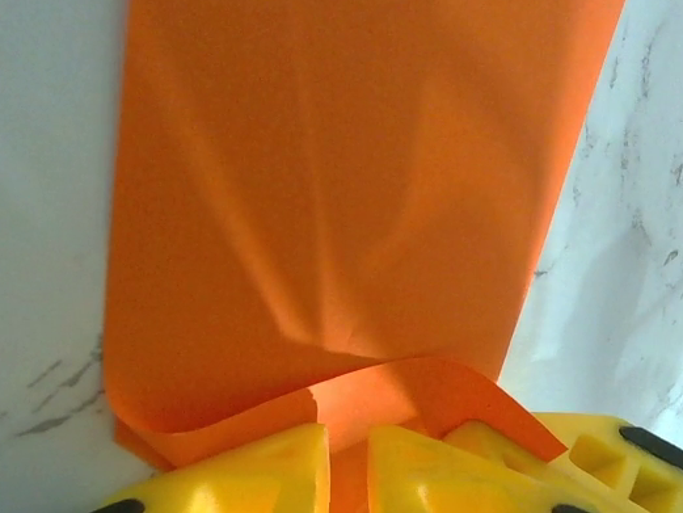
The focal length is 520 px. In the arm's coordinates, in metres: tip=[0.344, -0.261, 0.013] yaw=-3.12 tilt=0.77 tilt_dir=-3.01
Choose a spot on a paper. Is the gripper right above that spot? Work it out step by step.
Paper: at (345, 175)
Spot straight below the gripper: (344, 447)
Error right in the picture: about 0.001 m
Error up in the picture: about 0.050 m
Picture right, in the arm's axes = (cos(yaw), sin(yaw)) = (cos(-3.12), sin(-3.12)) = (-1.000, -0.022)
Picture up, in the arm's axes = (-sin(yaw), cos(yaw)) = (0.022, -1.000)
Move = error right * picture right + error up * picture up = 0.001 * (-1.000, -0.022) + 0.050 * (0.022, -1.000) = (0.000, -0.050) m
Goal = tip + move = (0.344, -0.261) + (0.000, -0.050) = (0.344, -0.311) m
Distance to move = sqrt(0.000^2 + (-0.050)^2) = 0.050 m
Lined up (within 0.02 m)? 0.050 >= 0.02, so no
